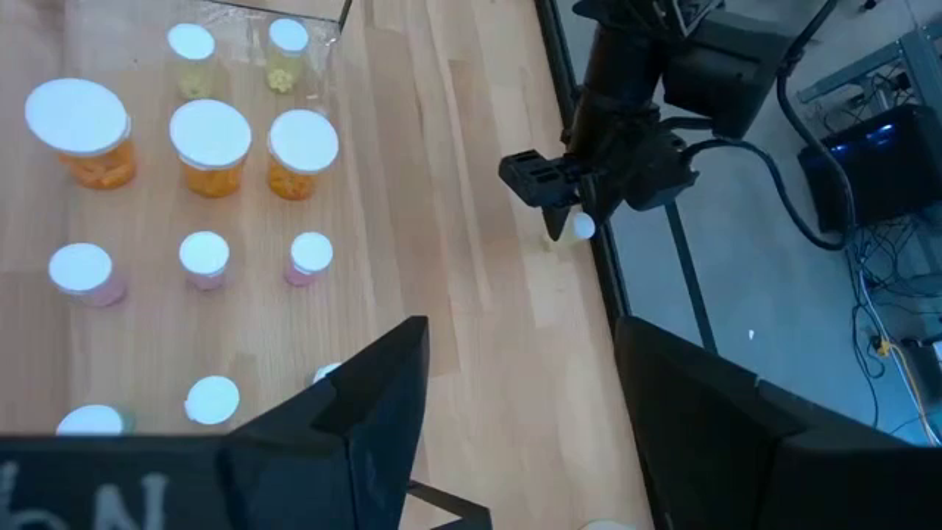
Operator: Is the horizontal gap from the small white-capped bottle at pixel [203, 248] to the right edge bigger than half the image width?
Robot: yes
Operator: Which way should the small white-capped bottle at pixel [203, 248] slide to get closer to the centre of the photo, left or right?
Robot: right
